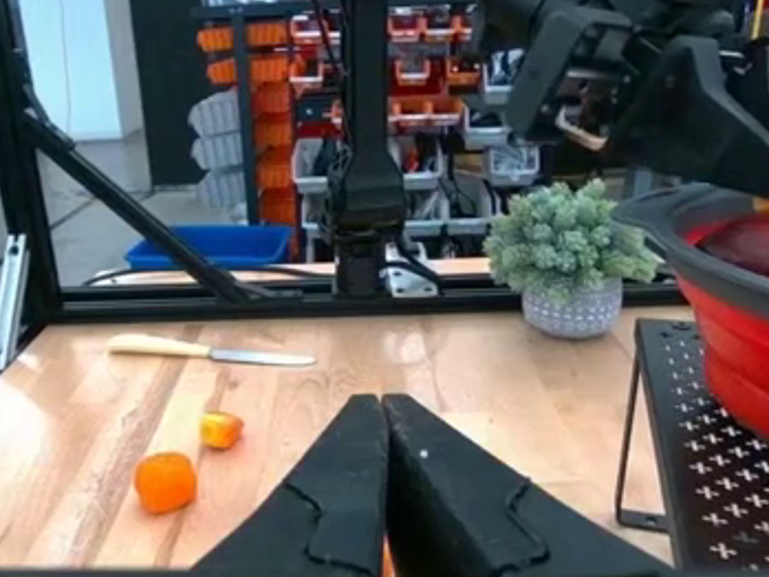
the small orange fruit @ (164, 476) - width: 4 centimeters
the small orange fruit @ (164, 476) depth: 48 centimeters
